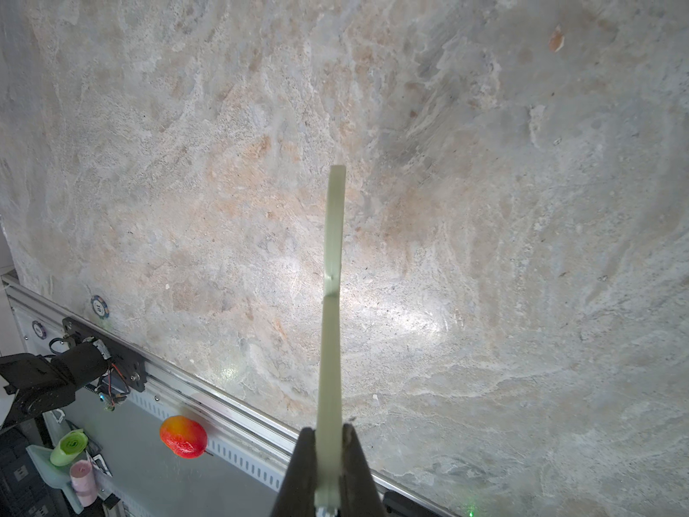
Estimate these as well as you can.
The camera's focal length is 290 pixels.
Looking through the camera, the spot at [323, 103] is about 9.9 in away.
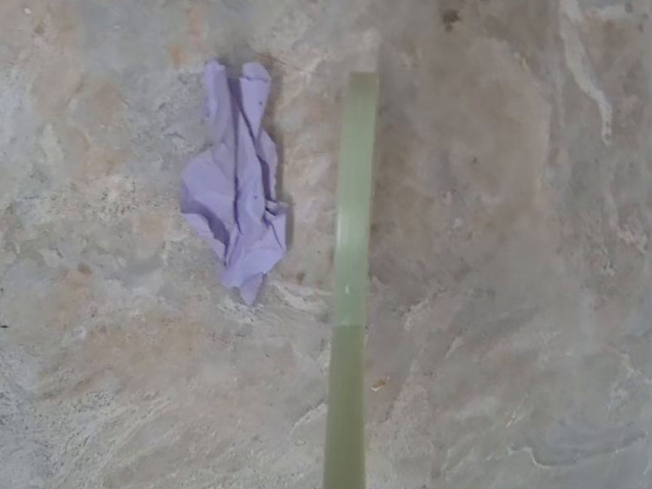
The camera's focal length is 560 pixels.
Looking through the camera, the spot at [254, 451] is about 11.4 in away.
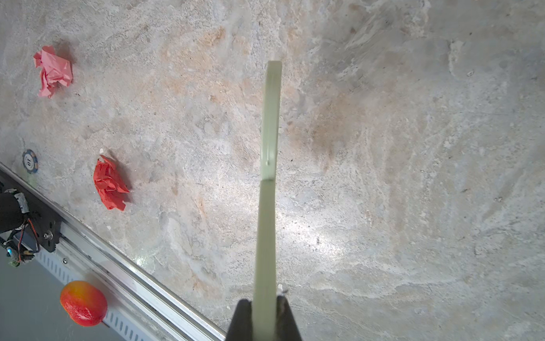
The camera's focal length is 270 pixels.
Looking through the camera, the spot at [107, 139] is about 14.3 in away.
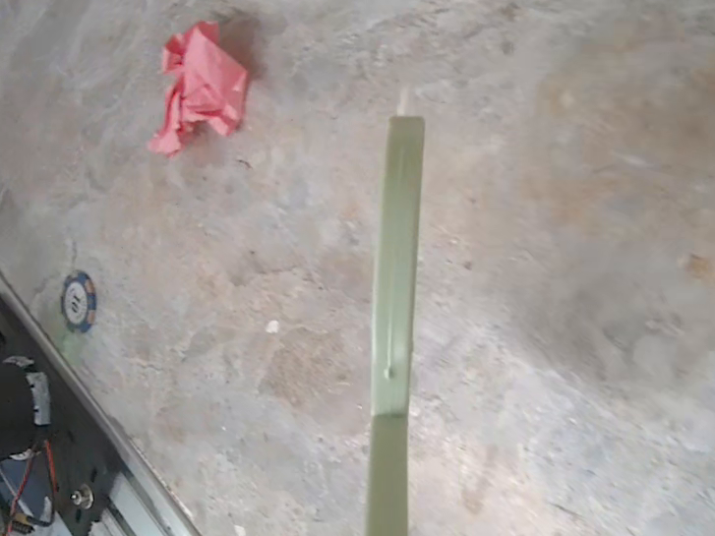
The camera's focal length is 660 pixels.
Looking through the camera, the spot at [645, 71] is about 9.8 in away.
